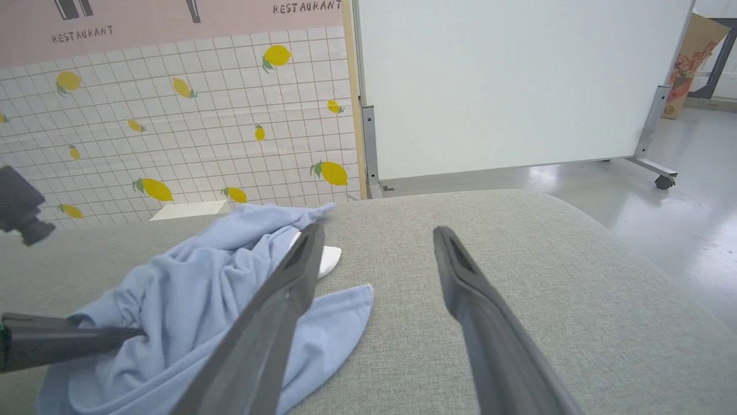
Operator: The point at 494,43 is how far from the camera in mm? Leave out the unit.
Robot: 953
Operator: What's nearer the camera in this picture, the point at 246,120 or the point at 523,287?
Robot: point at 523,287
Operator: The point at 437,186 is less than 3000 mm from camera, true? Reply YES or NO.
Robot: YES.
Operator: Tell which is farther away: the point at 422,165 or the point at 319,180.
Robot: point at 422,165
